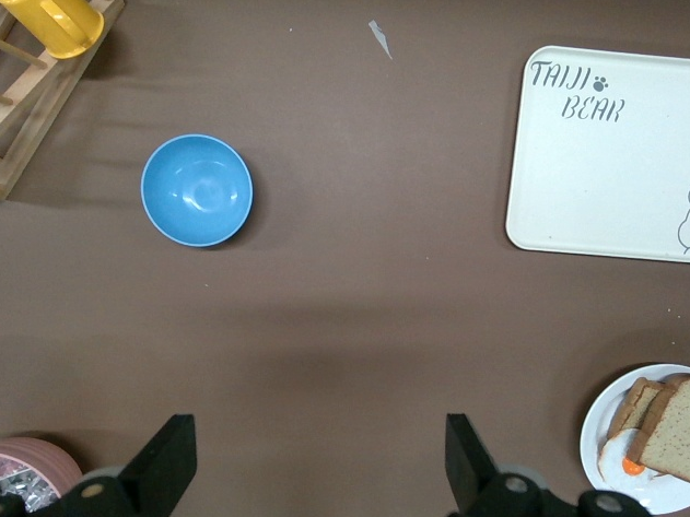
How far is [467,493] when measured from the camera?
0.119m

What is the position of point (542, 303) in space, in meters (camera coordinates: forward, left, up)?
(0.581, -0.274, -0.062)

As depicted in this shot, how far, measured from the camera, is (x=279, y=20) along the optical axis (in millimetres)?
542

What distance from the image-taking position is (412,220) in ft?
1.864

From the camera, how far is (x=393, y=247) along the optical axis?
0.571 m

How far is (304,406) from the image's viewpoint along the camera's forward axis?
0.592 metres

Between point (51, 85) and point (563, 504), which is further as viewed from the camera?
point (51, 85)

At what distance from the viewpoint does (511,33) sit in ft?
1.788

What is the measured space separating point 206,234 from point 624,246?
564mm

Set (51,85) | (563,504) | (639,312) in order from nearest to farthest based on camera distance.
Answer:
(563,504)
(51,85)
(639,312)

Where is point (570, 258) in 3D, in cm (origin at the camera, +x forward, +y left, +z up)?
(57.5, -30.9, 0.0)

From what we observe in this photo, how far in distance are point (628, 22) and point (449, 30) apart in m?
0.232

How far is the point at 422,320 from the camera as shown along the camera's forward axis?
582 millimetres

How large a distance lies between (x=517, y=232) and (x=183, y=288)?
0.459 metres

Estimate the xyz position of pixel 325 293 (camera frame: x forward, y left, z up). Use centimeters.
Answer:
(57.7, 2.7, -4.8)

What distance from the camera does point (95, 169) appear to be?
0.558 meters

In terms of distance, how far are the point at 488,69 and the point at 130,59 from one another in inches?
18.22

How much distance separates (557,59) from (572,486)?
600 millimetres

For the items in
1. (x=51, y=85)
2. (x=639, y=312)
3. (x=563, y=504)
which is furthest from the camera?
(x=639, y=312)

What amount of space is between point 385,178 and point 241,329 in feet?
0.928

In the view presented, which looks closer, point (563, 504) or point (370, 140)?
point (563, 504)

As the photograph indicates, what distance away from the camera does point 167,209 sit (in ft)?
1.810
